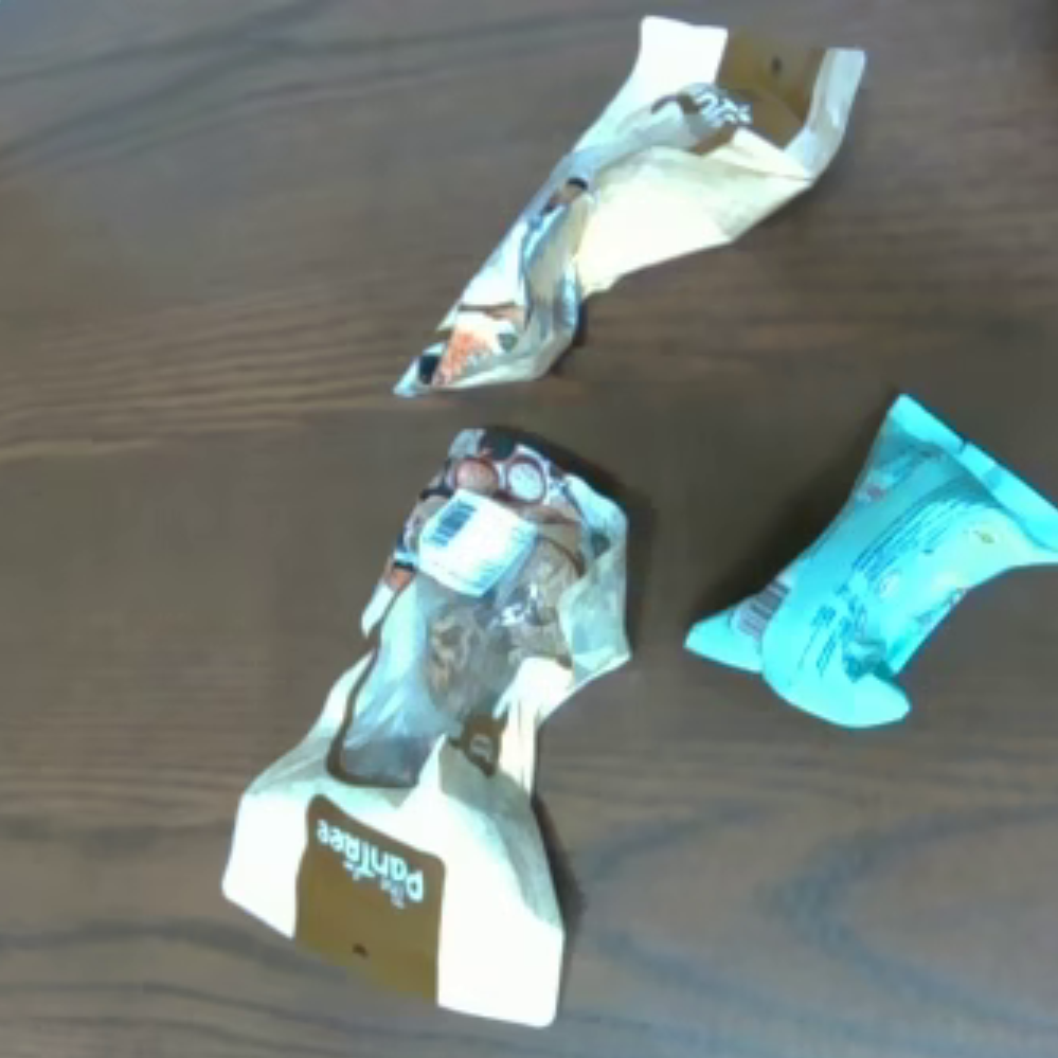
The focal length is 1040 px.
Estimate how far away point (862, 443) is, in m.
0.410
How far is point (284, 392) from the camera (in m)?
0.509
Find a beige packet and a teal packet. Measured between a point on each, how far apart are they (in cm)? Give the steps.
Beige packet: pixel (389, 853), depth ≈ 37.7 cm
Teal packet: pixel (945, 522), depth ≈ 34.9 cm
Offset across the image ≈ 22.5 cm
Depth offset = 37.7 - 34.9 = 2.8 cm
Straight-line distance = √(offset across the image² + depth offset²) = √(22.5² + 2.8²) = 22.7 cm
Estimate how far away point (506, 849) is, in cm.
36.8
